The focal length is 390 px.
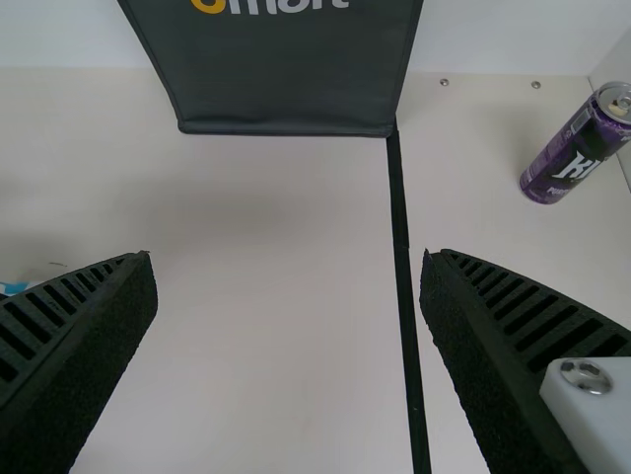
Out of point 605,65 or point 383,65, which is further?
point 605,65

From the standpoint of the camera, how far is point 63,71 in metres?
0.59

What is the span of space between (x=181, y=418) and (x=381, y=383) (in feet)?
0.68

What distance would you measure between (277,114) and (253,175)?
0.285ft

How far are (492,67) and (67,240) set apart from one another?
63.9 cm

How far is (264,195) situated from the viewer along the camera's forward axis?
1.636 ft

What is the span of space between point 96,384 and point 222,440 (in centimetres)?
34.8

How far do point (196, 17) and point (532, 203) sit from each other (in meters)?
0.45

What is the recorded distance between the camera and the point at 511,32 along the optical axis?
532 millimetres

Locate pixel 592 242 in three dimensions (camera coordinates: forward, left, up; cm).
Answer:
(47.7, -34.3, -0.7)

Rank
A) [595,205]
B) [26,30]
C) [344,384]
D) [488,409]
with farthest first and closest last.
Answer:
[26,30]
[595,205]
[344,384]
[488,409]

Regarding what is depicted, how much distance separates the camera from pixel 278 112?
510 mm

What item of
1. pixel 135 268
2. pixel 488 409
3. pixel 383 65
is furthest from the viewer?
pixel 383 65

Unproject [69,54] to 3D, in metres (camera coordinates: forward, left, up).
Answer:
(0.572, 0.369, 0.271)

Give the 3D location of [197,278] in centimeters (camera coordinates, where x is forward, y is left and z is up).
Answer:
(45.0, 13.8, -4.9)

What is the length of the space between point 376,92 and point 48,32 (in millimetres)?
467

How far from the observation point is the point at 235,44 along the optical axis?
417 mm

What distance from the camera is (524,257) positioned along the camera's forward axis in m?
0.47

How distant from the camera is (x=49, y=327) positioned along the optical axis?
0.08 m

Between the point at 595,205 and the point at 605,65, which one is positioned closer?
the point at 595,205

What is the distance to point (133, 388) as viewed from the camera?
40.0 centimetres

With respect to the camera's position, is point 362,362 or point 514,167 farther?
point 514,167

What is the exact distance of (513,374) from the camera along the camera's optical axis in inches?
2.69
